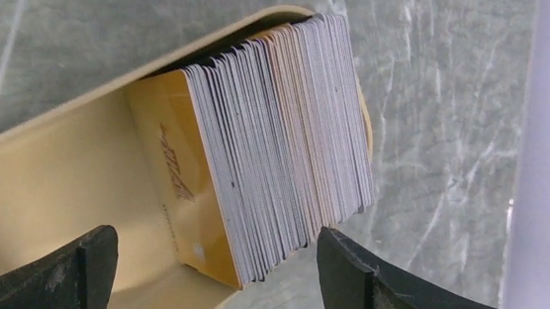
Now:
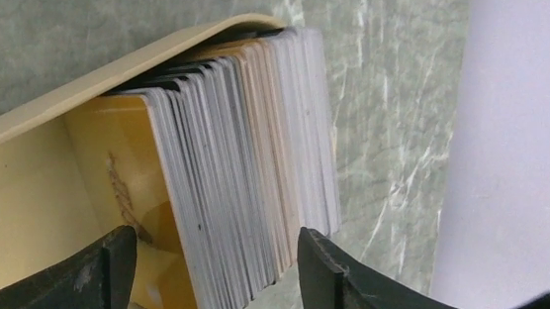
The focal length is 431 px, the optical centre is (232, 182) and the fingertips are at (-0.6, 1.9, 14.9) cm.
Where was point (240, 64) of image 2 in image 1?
[269, 45]
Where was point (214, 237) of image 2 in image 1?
[246, 195]
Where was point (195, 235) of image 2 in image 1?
[229, 191]
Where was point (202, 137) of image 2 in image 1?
[234, 106]
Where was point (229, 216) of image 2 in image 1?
[259, 177]
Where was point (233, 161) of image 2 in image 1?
[264, 129]
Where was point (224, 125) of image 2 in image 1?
[254, 96]
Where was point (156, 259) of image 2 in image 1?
[197, 216]
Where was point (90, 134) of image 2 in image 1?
[146, 109]
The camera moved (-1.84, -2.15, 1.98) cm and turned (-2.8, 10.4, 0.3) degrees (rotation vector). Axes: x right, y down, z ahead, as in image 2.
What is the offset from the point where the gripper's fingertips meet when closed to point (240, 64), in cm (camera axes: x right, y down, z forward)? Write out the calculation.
Match in image 1: (269, 45)
Lens distortion: small
Without the rotation = (269, 45) rotated by (2.8, -10.4, -0.3) degrees = (190, 21)
Parallax in x = 190 - 240 = -50 px
Pixels from centre = 190 - 232 = -42 px
Depth = (focal length · move right - pixels from centre · move ahead) / parallax = (431 · (-1.84) - (-42) · 1.98) / (-50) = (-793.04 - (-83.16)) / (-50) = -709.88 / (-50) = 14.2 cm
Right of the camera = (x - centre x) · depth / focal length = (240 - 232) · 14.2 / 431 = 0.3 cm
Down from the camera = (y - centre y) · depth / focal length = (64 - 182) · 14.2 / 431 = -3.9 cm
Offset = (right, down, depth) - fingertips = (0.3, -3.9, 14.2) - (-0.6, 1.9, 14.9) = (0.9, -5.8, -0.7) cm
Would the fingertips close on that exact spot? no
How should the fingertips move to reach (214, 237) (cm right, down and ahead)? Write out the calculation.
Match in image 1: (246, 195)
Lens distortion: small
Without the rotation = (246, 195) rotated by (2.8, -10.4, -0.3) degrees = (167, 174)
Parallax in y = 174 - 237 = -63 px
Pixels from centre = 174 - 182 = -8 px
Depth = (focal length · move down - pixels from centre · move ahead) / parallax = (431 · (-2.15) - (-8) · 1.98) / (-63) = (-926.65 - (-15.84)) / (-63) = -910.81 / (-63) = 14.5 cm
Right of the camera = (x - centre x) · depth / focal length = (214 - 232) · 14.5 / 431 = -0.6 cm
Down from the camera = (y - centre y) · depth / focal length = (237 - 182) · 14.5 / 431 = 1.9 cm
Offset = (right, down, depth) - fingertips = (-0.6, 1.9, 14.5) - (-0.6, 1.9, 14.9) = (0.0, 0.0, -0.4) cm
Would the fingertips close on that exact spot? yes
